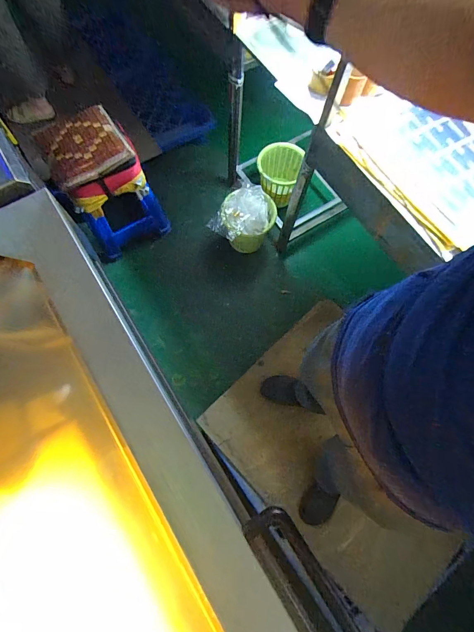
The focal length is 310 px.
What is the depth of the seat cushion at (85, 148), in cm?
117.7
